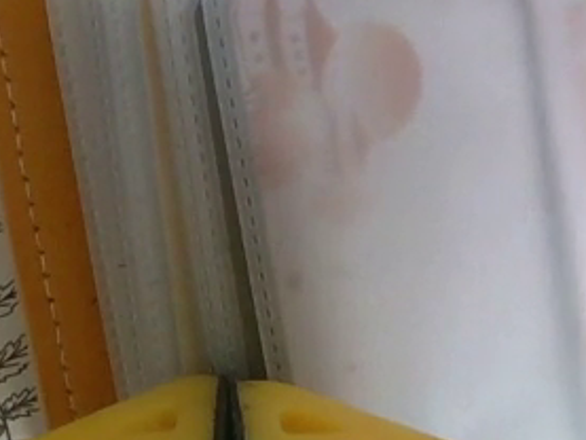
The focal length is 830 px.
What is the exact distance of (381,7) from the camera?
8.5 cm

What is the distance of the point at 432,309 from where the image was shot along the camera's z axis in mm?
96

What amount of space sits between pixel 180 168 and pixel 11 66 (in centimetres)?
2.6

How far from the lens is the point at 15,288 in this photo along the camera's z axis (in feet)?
0.337

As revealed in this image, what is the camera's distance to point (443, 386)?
9.9cm

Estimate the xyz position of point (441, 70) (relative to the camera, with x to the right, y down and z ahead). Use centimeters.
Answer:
(1.6, -1.6, 8.9)

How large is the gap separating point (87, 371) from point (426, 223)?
1.84 inches

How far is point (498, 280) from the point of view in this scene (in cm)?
9.8

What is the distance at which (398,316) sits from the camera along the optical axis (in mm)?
94

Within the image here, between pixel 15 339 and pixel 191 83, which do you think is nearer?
pixel 191 83

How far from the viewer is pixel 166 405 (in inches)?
3.27

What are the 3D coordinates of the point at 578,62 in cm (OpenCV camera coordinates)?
(3.2, -1.8, 9.6)

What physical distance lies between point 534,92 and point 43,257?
61mm

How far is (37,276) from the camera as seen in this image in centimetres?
10.2

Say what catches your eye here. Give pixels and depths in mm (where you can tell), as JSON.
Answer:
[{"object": "clear plastic sleeves", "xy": [419, 178]}, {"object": "card holder", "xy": [13, 178], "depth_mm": 98}]

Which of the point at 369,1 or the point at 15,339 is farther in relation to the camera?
the point at 15,339

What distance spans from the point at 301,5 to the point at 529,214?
37mm
